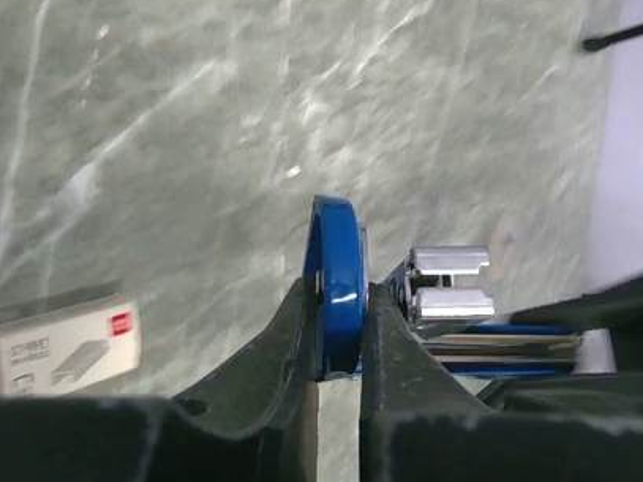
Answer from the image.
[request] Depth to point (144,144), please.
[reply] 268 mm.
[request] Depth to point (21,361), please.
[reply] 232 mm.
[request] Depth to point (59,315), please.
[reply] 243 mm.
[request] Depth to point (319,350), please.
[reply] 122 mm.
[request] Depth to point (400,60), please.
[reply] 397 mm.
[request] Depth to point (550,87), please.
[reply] 605 mm.
